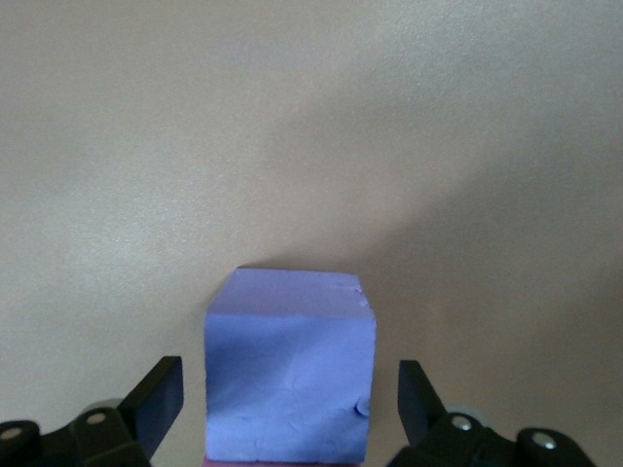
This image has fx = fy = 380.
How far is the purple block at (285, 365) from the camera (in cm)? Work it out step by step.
Physical size: about 5.8 cm
Edges: (206, 364), (372, 367)
Size in pixels = sqrt((372 - 206)^2 + (367 - 364)^2) = 166 px
Depth = focal length * physical size / size in pixels = 380 * 5.8 / 166 = 13.3 cm
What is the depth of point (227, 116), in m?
0.17
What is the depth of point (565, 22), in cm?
16.5
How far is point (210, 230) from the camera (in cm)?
18.3
